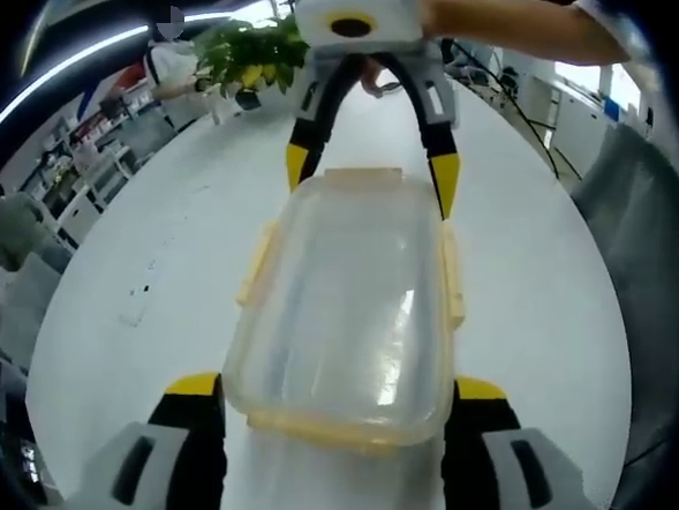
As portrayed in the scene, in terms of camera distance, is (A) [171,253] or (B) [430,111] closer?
(B) [430,111]

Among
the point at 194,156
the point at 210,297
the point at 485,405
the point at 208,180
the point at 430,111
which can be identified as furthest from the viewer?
the point at 194,156

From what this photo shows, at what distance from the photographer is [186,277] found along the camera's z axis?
0.811ft

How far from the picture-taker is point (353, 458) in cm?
11.9

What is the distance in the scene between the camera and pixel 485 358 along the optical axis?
0.480ft

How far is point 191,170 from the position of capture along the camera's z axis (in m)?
0.458

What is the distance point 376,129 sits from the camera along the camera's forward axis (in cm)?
40.2

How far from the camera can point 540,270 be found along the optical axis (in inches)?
7.07

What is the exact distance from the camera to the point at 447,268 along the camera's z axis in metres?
0.123

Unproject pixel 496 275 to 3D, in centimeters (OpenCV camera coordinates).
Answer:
(14.3, 1.7, 18.8)

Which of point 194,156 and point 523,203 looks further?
point 194,156

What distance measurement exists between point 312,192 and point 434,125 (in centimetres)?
10.3

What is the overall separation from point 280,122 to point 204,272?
1.448ft

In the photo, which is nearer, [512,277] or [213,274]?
[512,277]

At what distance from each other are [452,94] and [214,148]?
1.886 feet

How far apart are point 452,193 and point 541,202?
0.681 ft

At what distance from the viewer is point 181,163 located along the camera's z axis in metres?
0.523

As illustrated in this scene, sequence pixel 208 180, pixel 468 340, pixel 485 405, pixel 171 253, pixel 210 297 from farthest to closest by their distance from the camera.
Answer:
pixel 208 180
pixel 171 253
pixel 210 297
pixel 468 340
pixel 485 405

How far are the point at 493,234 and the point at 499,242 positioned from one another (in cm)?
1.2

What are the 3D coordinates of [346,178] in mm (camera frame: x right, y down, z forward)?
(5, -60, 185)

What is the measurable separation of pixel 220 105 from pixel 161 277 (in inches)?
25.95

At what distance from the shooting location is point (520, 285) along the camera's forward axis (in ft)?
0.576

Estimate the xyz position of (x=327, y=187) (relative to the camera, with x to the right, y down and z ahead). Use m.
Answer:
(-0.009, -0.052, 0.183)
